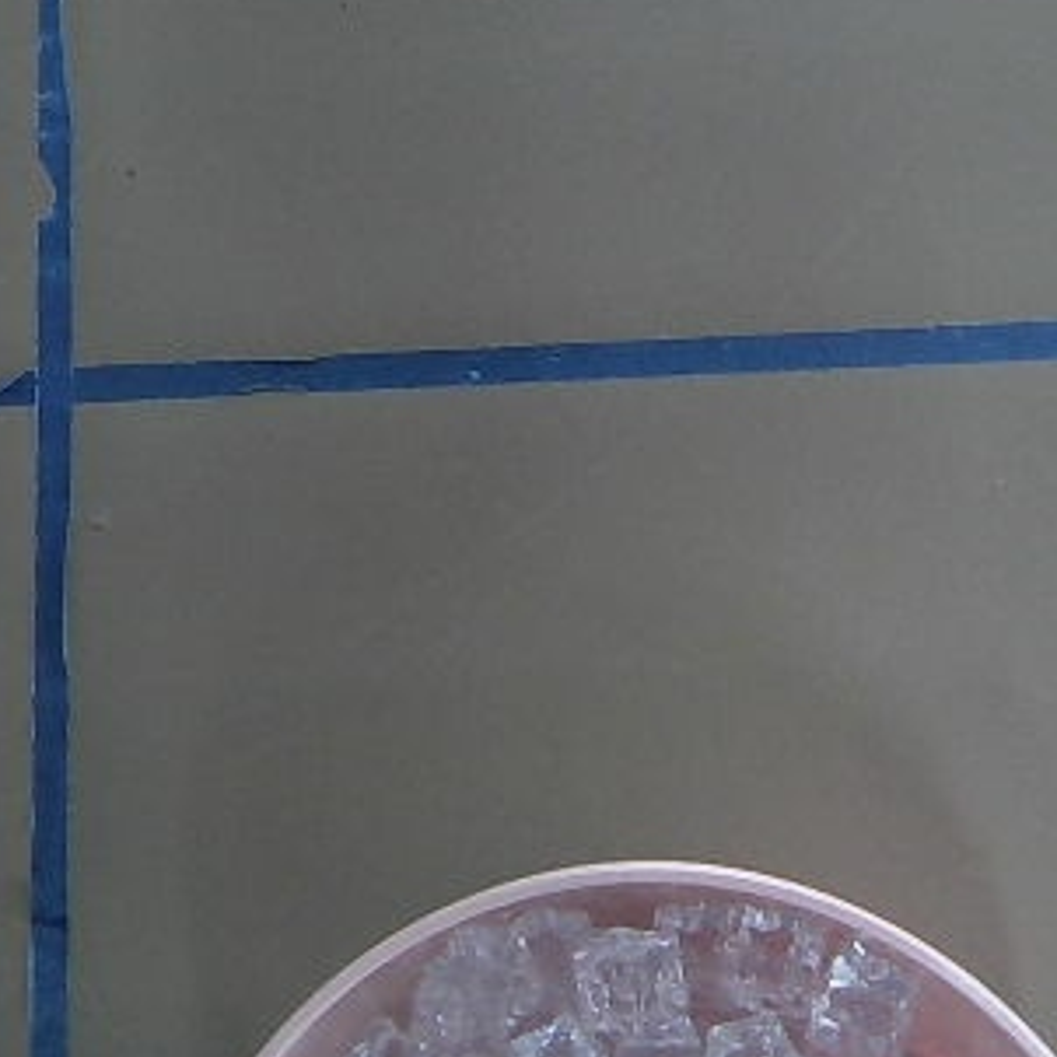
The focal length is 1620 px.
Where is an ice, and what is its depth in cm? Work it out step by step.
Pixel: (624, 967)
Endpoints: (580, 991), (680, 976)
Span in the image = sqrt((680 - 580)^2 + (991 - 976)^2) = 101 px
Actual span: about 2.3 cm
Distance from the camera = focal length * actual span / span in the image = 1620 * 2.3 / 101 = 36.9 cm
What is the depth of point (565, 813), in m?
0.416
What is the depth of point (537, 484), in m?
0.427
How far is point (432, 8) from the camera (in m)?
0.445
